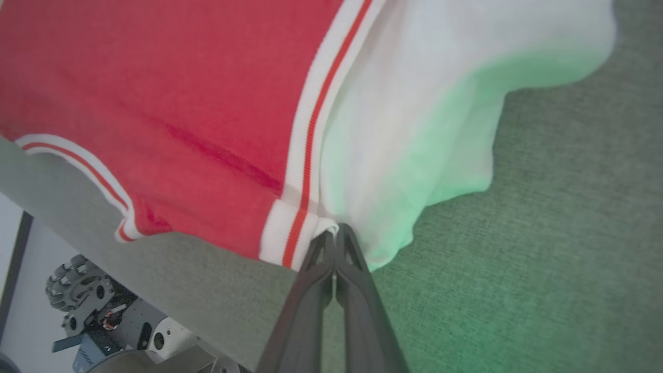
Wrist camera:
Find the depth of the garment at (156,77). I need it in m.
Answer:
0.142
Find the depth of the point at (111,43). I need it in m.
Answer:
0.154
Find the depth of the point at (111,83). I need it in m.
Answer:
0.150
